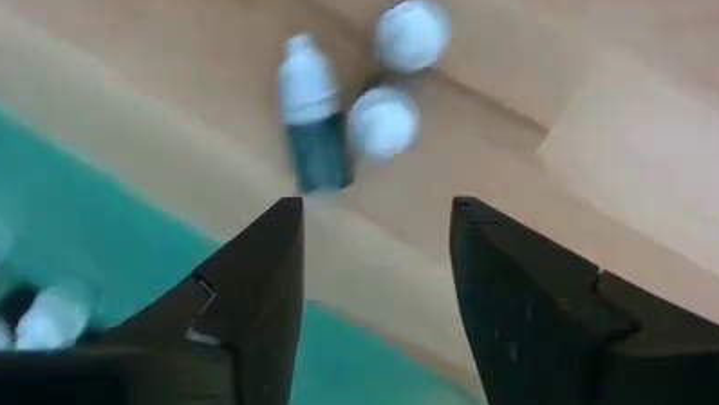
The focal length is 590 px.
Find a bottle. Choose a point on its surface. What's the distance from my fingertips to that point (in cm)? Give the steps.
Where the fingertips would meet: pixel (389, 228), depth ≈ 10.9 cm
Bottle: pixel (309, 113), depth ≈ 17.6 cm
Ahead = object depth − fingertip depth = 17.6 − 10.9 = 6.7 cm
Right of the fingertips ≈ -1.7 cm
Down from the fingertips ≈ -2.3 cm
Distance = √(ahead² + right² + down²) = √(6.7² + (-1.7)² + (-2.3)²) = 7.3 cm
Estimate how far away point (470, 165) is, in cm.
19.1
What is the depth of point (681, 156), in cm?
18.1
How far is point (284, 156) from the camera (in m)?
0.199
